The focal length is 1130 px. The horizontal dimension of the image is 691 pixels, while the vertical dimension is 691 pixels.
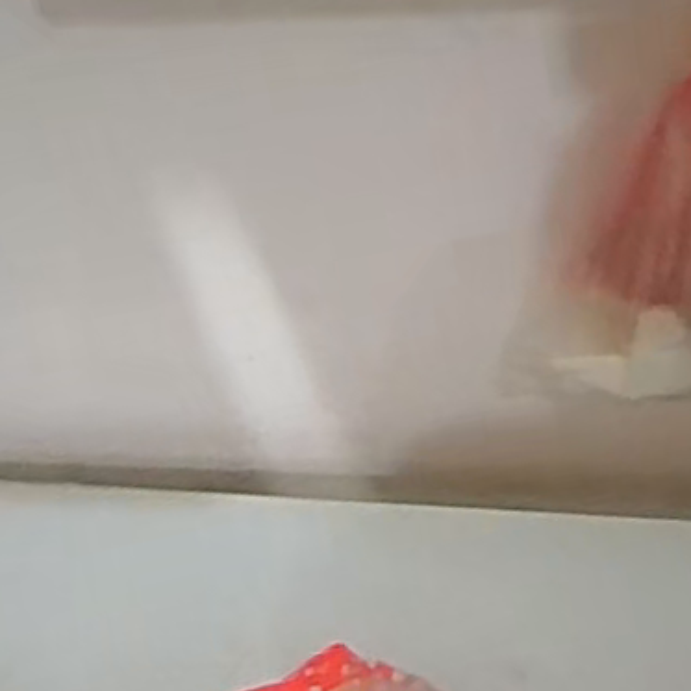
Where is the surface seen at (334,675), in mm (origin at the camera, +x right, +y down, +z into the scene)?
(-6, 195, 666)

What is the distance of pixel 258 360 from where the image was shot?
3.397 feet

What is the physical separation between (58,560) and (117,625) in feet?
0.236

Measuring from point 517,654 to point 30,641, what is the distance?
34.5 cm

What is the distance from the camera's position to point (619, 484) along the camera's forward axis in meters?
0.961

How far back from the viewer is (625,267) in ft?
2.679

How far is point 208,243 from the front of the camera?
0.982 m

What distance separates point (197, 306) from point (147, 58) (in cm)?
23.2

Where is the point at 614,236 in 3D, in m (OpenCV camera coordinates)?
(0.199, -0.081, 0.820)

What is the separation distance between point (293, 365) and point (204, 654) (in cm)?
28.8

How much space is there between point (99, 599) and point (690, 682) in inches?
17.03

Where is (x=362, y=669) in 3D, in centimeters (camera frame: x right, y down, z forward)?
(1.1, 19.8, 68.4)

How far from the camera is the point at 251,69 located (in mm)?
899

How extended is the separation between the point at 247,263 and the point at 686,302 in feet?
1.251

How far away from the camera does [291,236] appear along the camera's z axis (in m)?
0.966

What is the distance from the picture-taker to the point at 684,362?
0.802 metres

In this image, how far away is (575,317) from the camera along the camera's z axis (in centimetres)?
84.6

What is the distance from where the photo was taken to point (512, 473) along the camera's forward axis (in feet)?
3.262
